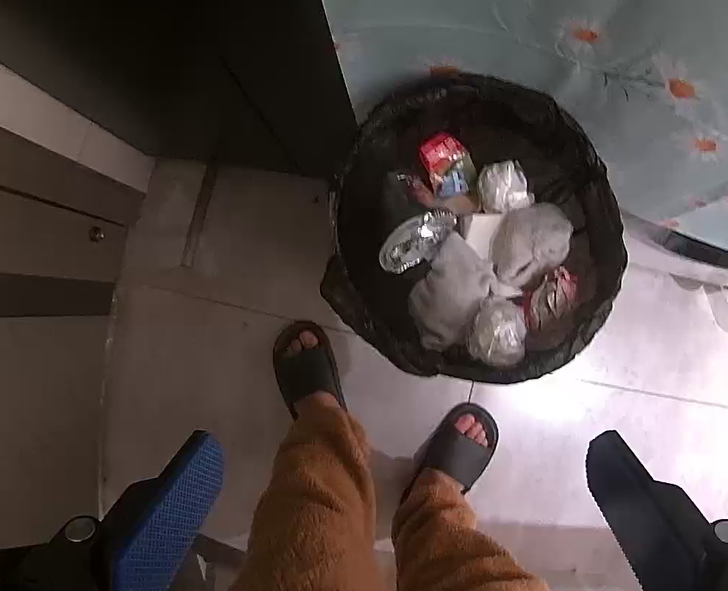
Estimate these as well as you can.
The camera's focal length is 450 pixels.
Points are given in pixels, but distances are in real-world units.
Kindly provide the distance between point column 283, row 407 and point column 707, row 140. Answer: approx 82.3 cm
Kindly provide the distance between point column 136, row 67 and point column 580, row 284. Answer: approx 54.0 cm
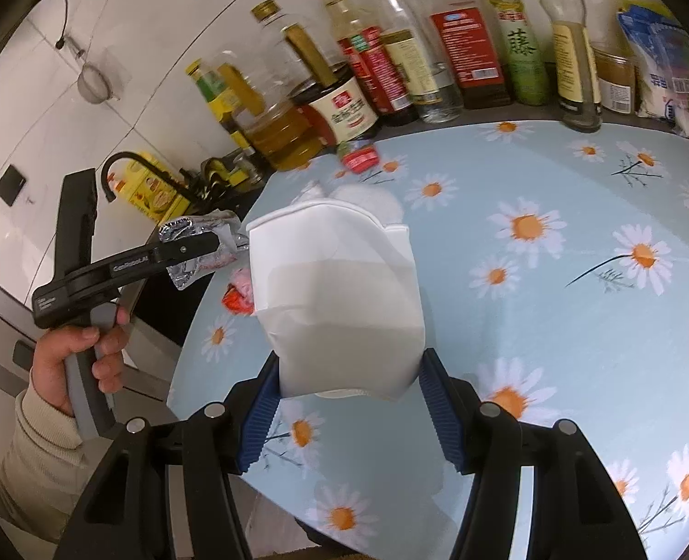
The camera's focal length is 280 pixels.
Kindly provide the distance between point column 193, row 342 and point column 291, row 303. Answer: approx 29.6 cm
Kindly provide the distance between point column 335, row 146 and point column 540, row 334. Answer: approx 35.3 cm
